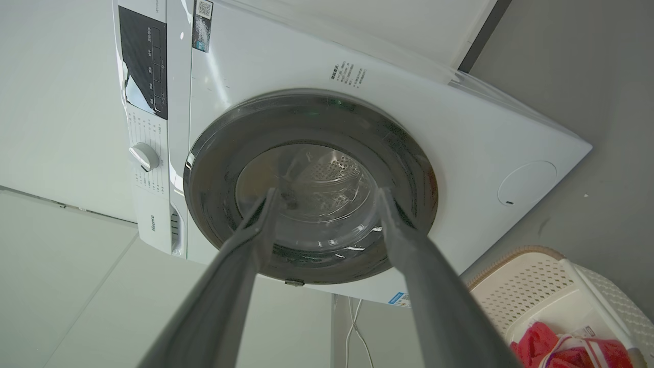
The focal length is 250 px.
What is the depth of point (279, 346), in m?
1.238
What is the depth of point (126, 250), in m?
1.167
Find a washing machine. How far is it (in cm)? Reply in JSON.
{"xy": [266, 108], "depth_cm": 36.6}
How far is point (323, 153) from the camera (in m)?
0.509
